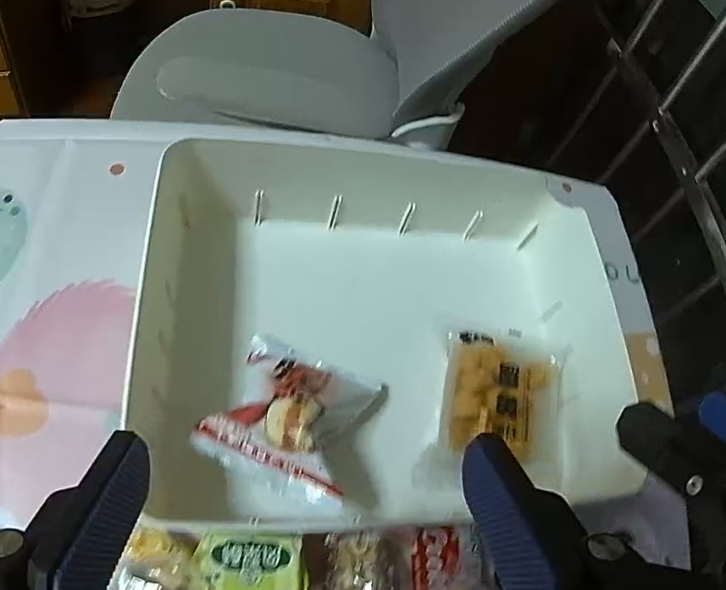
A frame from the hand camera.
Question: Guess how far point (119, 45) is from the lens. Tell me briefly.
Answer: Depth: 122.7 cm.

Question: Report the depth value at the white bin at (389, 172). Answer in a sentence.
Answer: It's about 37.2 cm away.

Question: Which sits further from the lens, point (260, 26) or point (165, 537)? Tell me briefly.
Answer: Farther: point (260, 26)

Question: Does point (335, 356) lie beyond 60 cm of the camera? Reply YES or NO.
Answer: NO.

Question: If you measured from the camera, would point (72, 401) or point (574, 359) be closer? Answer in a sentence.
Answer: Point (72, 401) is in front.

Question: In this picture, how far from the camera is point (149, 583)? Tell me briefly.
Answer: 23.2 cm.

Question: Now find how far point (574, 359) is from point (260, 26). Tell me briefly.
Answer: Estimated: 78.0 cm.

